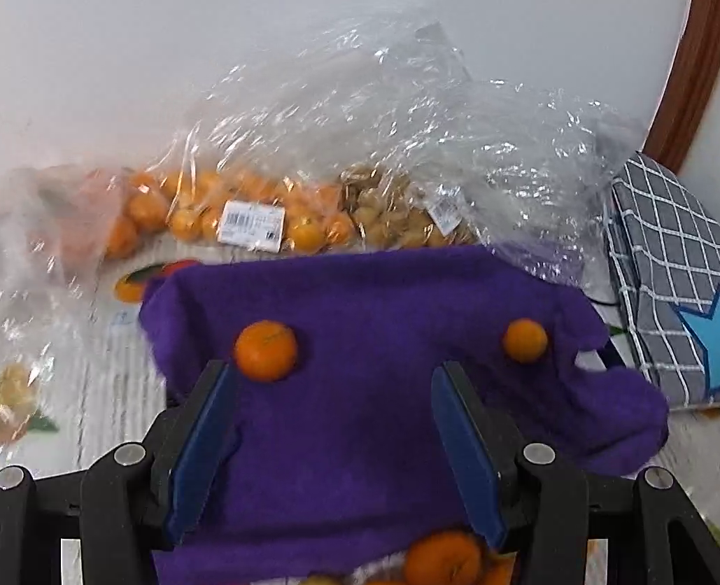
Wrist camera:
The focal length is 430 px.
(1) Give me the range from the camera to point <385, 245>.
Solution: 15.2 inches
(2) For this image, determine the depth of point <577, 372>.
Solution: 11.8 inches
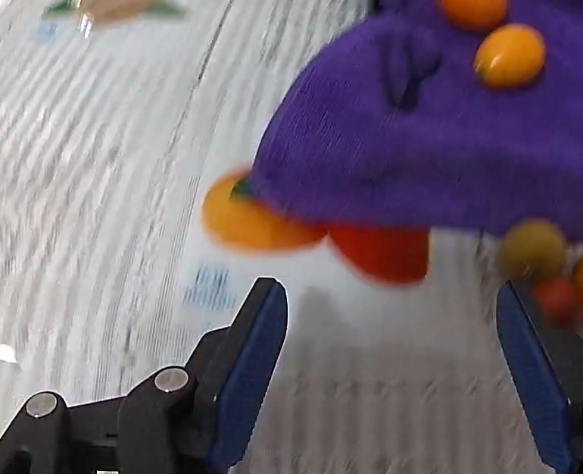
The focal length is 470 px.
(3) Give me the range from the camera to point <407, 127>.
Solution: 5.8 inches
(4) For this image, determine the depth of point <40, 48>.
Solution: 8.0 inches
